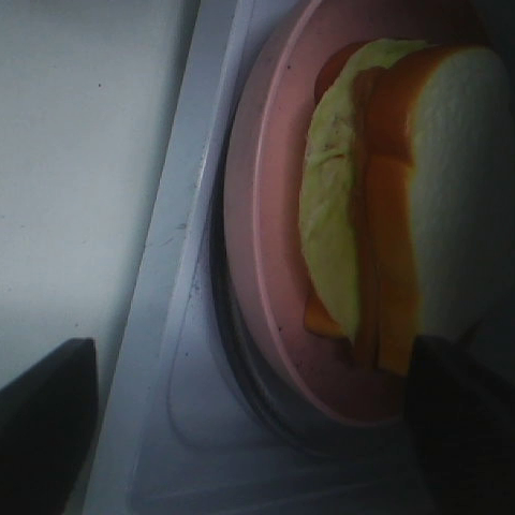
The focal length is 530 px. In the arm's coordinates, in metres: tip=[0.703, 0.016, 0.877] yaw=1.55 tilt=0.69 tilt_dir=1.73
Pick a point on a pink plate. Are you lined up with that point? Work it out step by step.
Pink plate: at (288, 50)
Where the gripper would land if it went straight down: (41, 249)
Offset right in the image ≈ 0.056 m
Offset up in the image ≈ 0.076 m
Image right, in the arm's axes = (cos(yaw), sin(yaw)) = (cos(1.55), sin(1.55)) = (0.021, 1.000)
Image up, in the arm's axes = (-sin(yaw), cos(yaw)) = (-1.000, 0.021)
Move = offset right * image right + offset up * image up = 0.056 * (0.021, 1.000) + 0.076 * (-1.000, 0.021) = (-0.075, 0.058) m
New position = tip + move = (0.703, 0.016) + (-0.075, 0.058) = (0.628, 0.074) m
Distance to move = sqrt((-0.075)^2 + 0.058^2) = 0.095 m
Lined up (within 0.02 m)? 0.095 >= 0.02, so no
